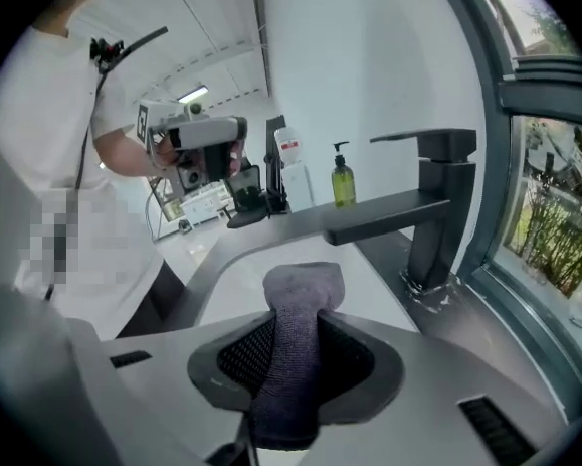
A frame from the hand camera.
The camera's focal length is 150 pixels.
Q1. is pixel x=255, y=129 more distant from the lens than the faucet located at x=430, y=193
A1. yes

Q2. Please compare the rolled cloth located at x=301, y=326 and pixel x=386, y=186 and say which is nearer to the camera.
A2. rolled cloth located at x=301, y=326

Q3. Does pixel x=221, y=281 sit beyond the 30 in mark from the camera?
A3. no

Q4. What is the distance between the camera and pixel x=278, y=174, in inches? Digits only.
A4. 90.1

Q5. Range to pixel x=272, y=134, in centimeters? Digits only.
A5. 227.8

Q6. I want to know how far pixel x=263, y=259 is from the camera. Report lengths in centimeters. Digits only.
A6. 33.9

